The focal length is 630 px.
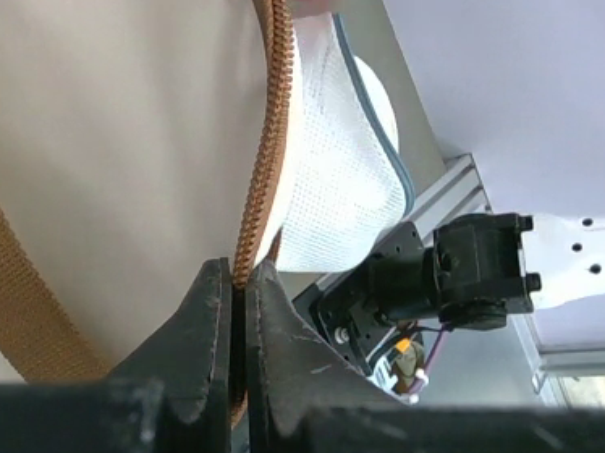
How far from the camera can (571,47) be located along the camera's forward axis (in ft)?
2.389

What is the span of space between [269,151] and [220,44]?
2.8cm

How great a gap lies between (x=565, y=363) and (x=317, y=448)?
917mm

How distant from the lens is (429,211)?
733 mm

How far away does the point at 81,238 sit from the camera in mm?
154

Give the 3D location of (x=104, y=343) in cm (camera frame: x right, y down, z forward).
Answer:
(-5.0, 3.0, 15.8)

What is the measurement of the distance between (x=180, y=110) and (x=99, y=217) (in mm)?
35

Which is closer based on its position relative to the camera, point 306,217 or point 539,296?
point 306,217

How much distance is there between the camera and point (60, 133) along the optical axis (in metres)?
0.152

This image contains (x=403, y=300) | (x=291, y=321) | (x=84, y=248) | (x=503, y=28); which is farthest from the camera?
(x=503, y=28)

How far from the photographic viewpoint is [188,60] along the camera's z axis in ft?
0.450

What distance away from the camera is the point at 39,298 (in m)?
0.157

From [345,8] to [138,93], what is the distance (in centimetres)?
58.6

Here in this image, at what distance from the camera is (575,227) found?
48.7 cm

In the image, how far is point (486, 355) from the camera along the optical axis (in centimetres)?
77.1

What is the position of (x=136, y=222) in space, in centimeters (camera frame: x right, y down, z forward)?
(-4.0, -0.1, 14.9)

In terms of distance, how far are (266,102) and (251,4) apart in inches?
0.85

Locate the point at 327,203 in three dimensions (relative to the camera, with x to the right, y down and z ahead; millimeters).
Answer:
(17, -17, 449)

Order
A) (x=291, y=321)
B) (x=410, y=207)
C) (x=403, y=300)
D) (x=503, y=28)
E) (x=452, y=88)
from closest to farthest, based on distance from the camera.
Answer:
(x=291, y=321), (x=410, y=207), (x=403, y=300), (x=503, y=28), (x=452, y=88)

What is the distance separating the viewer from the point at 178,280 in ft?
0.484

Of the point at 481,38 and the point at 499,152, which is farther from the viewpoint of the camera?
the point at 499,152

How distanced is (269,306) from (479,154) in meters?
0.779

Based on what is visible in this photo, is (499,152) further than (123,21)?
Yes
